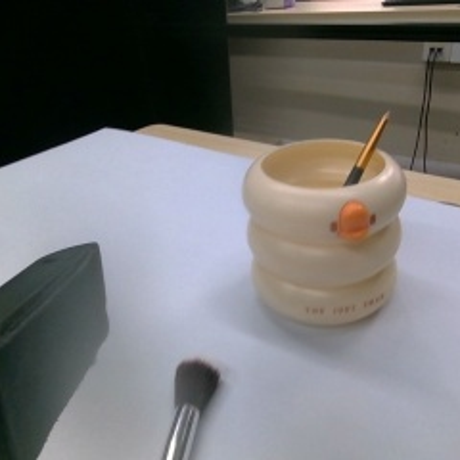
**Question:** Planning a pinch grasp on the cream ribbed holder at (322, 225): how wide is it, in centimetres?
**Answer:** Roughly 10 centimetres

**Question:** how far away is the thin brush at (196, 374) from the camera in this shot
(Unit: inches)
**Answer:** Roughly 9 inches

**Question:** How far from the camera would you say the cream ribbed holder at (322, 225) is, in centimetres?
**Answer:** Roughly 23 centimetres

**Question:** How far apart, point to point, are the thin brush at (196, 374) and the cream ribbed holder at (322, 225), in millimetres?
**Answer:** Roughly 110 millimetres

